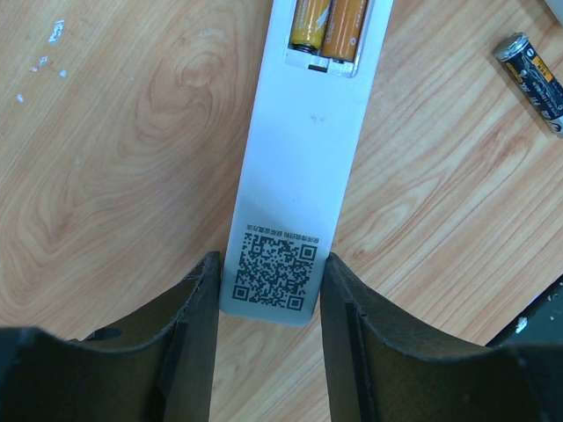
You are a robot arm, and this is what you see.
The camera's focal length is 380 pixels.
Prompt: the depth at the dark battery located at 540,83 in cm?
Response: 13.3

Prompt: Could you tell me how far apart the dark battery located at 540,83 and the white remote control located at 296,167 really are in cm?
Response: 9.2

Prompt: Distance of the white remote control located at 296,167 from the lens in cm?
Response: 12.3

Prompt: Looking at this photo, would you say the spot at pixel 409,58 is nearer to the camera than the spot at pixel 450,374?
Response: No.

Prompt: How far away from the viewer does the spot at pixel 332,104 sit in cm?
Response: 11.9

